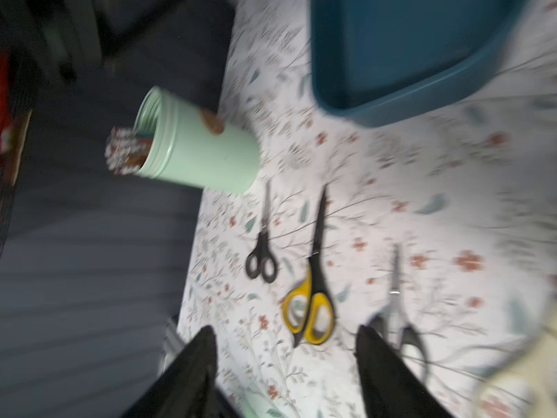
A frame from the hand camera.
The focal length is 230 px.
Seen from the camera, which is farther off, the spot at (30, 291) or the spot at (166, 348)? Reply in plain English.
The spot at (166, 348) is further away.
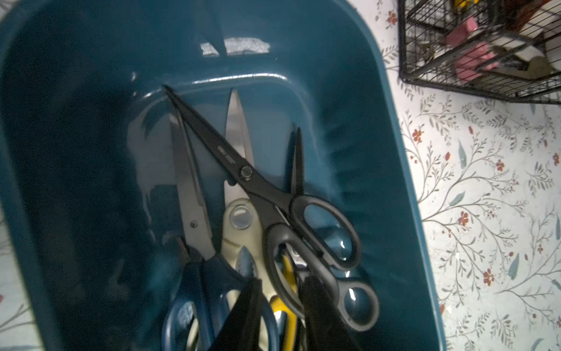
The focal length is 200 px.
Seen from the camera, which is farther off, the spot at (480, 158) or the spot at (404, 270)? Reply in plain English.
The spot at (480, 158) is further away.
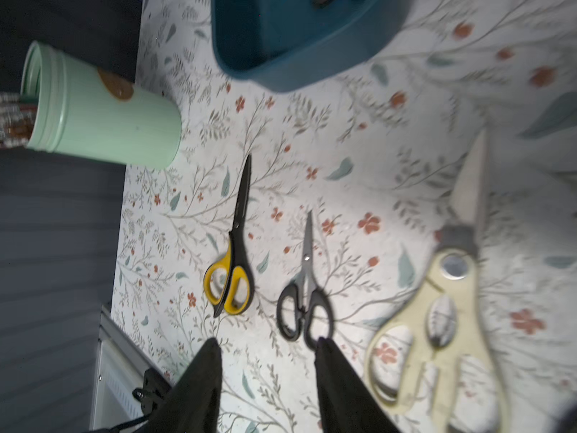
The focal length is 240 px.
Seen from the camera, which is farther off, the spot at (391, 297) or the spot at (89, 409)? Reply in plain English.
The spot at (89, 409) is further away.
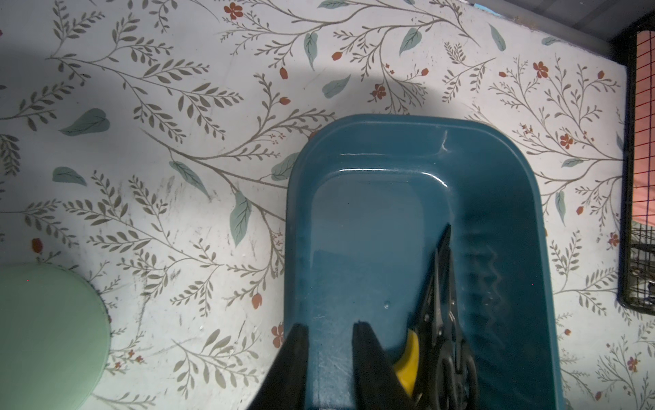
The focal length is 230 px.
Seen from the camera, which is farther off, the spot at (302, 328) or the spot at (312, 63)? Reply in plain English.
The spot at (312, 63) is further away.
